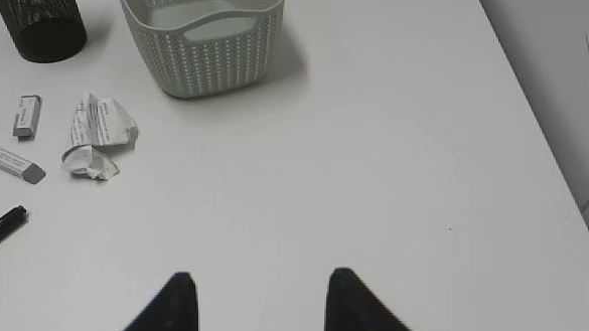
### After going 70 cm forward, am I still short of the basket at column 204, row 37? Write 1 for yes and 0 for no.
0

### What is the up/down distance the TCP must travel in the tool frame to align with the basket at column 204, row 37 in cm? Count down as positive.
-2.3

### Tell me the sideways offset of the basket at column 204, row 37 relative to the end effector. Give it in cm. Count right as positive.
-5.0

